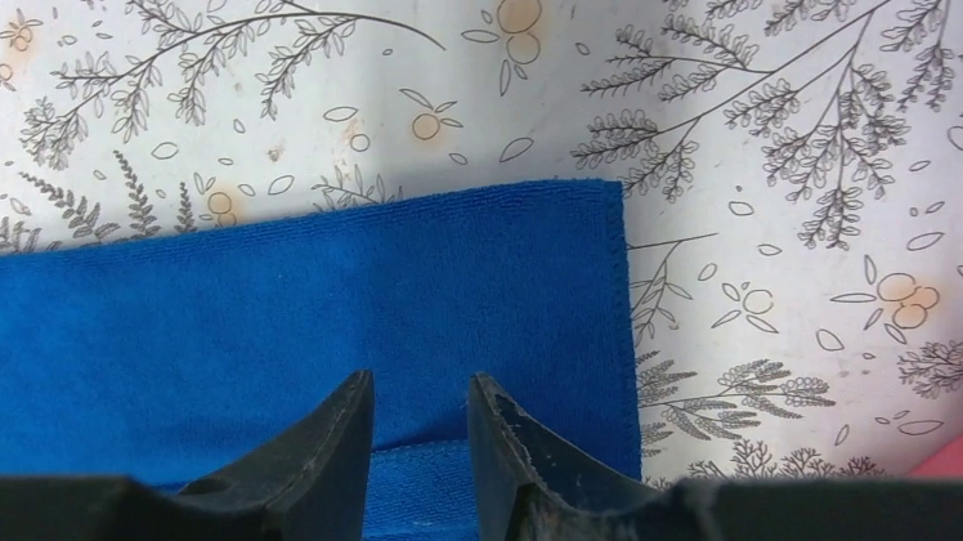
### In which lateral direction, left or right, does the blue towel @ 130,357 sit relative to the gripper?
My answer: left.

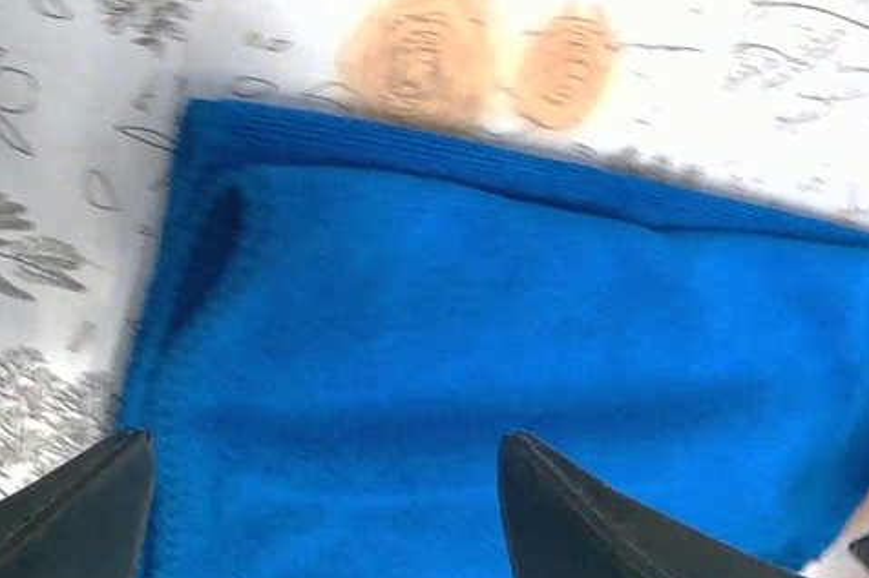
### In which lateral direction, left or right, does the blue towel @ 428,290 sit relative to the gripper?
My answer: right.

